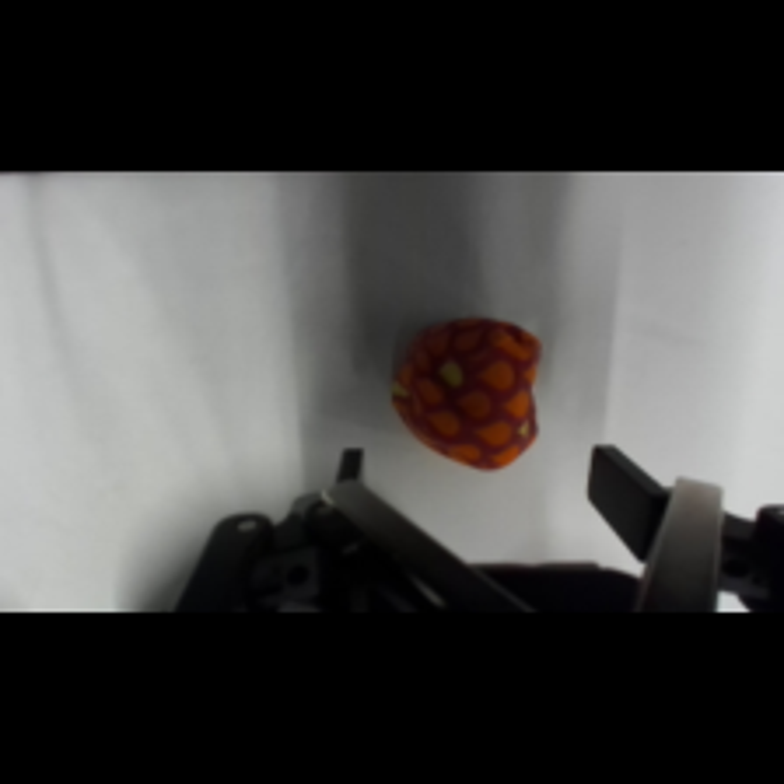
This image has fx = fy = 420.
Question: To pick up the red ball, how wide is it across?
Answer: It's about 2.2in across.

